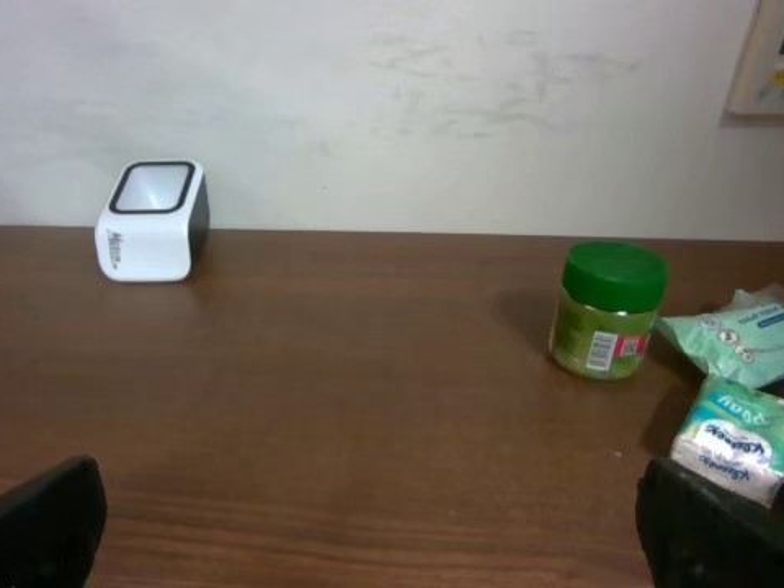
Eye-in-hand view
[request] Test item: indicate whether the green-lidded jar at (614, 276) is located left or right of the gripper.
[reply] right
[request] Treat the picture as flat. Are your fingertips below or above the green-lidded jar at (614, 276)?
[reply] below
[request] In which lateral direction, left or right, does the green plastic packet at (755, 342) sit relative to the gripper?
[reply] right
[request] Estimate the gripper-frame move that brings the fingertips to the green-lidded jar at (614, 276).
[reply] right by 16.3 centimeters / down by 6.4 centimeters / forward by 25.0 centimeters
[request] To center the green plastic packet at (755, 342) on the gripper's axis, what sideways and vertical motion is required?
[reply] right by 27.3 centimeters / down by 11.4 centimeters
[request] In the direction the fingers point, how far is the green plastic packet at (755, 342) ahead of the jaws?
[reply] 25.1 centimeters
